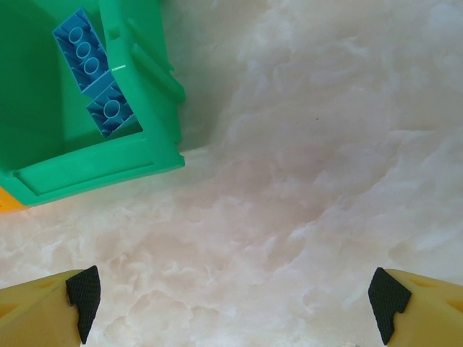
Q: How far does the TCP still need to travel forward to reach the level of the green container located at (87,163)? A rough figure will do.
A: 9 cm in the pointing direction.
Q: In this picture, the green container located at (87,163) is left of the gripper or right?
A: Left, that's it.
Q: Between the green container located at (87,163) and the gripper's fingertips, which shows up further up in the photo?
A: The green container located at (87,163) is further up in the photo.
